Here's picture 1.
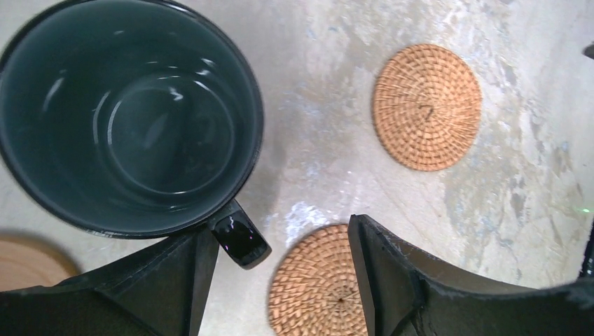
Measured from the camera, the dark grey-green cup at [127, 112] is 15 centimeters away.
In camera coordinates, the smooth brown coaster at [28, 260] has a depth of 17 centimeters.
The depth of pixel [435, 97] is 23 centimeters.
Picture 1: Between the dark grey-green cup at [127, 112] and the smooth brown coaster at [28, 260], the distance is 10 centimeters.
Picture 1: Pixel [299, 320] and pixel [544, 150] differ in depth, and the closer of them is pixel [299, 320].
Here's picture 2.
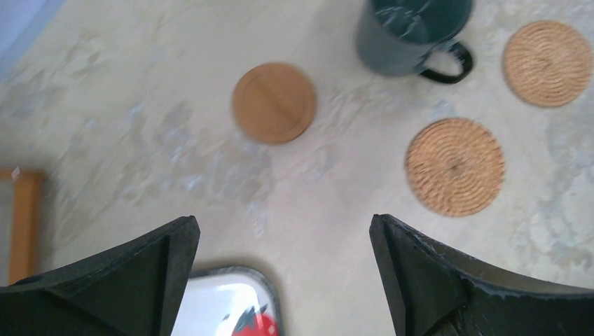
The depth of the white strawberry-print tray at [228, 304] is 31 centimeters.
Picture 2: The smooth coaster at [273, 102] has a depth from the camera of 33 centimeters.
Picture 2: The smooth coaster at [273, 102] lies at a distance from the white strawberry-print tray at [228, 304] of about 22 centimeters.
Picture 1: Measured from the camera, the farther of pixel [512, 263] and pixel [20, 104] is pixel [512, 263].
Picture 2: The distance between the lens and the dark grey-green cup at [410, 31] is 33 centimeters.
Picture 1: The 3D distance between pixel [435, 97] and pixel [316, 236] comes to 14 centimeters.
